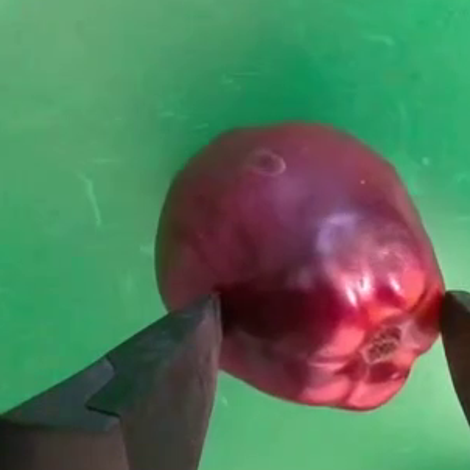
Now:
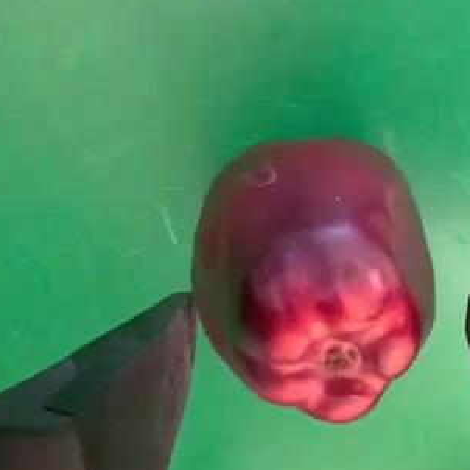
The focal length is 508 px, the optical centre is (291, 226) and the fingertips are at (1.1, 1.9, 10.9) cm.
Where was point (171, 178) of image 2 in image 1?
[99, 149]
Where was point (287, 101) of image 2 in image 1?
[223, 79]
